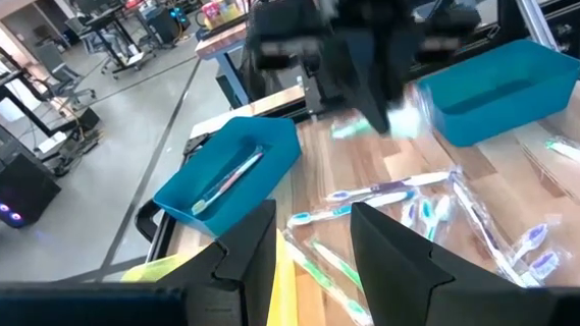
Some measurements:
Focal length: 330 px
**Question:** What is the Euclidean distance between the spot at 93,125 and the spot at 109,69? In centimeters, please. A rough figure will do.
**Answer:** 183 cm

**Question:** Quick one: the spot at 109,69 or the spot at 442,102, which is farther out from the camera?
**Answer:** the spot at 109,69

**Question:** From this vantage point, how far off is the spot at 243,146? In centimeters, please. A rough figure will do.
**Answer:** 78 cm

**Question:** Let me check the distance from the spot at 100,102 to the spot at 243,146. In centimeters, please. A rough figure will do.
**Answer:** 540 cm

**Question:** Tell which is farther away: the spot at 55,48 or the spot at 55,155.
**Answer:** the spot at 55,48

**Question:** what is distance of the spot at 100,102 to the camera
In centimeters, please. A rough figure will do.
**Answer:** 522 cm

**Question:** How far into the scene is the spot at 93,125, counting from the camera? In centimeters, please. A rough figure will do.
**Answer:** 451 cm

